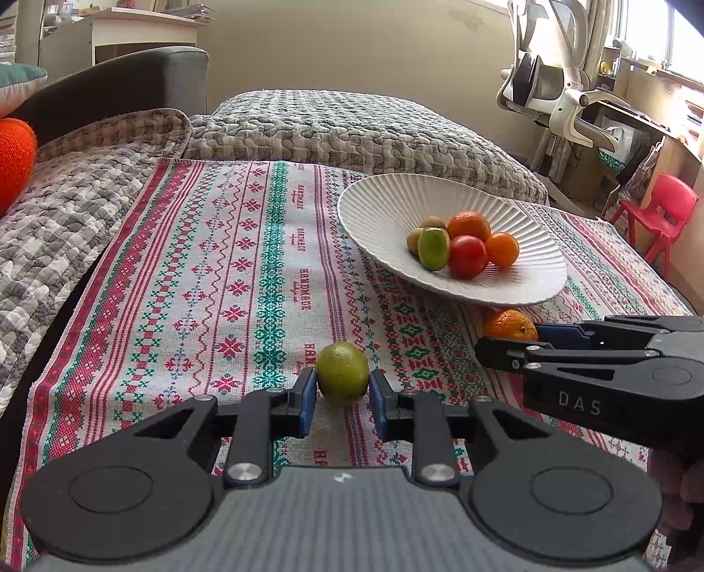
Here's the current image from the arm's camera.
For the log: distance between pixel <94, 387> and pixel <513, 264>, in cm? Roughly is fine. Answer in JSON.
Answer: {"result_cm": 34}
Pixel <94, 387> — depth, in cm? Roughly is fine. Answer in JSON.
Answer: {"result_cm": 15}
Pixel <425, 131> closer than 70 centimeters to the lens? Answer in JSON.
Answer: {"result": true}
How far is it from pixel <286, 105> over to pixel <322, 222>, in cm? Roughly is fine. Answer in JSON.
Answer: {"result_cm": 33}
Depth estimate for pixel <283, 320>, please. Give it in cm. Roughly is fine. Answer in JSON.
Answer: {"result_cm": 21}
How far is pixel <322, 222> from me, looking through this camera, in cm? Roughly is fine. Answer in JSON.
Answer: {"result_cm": 31}
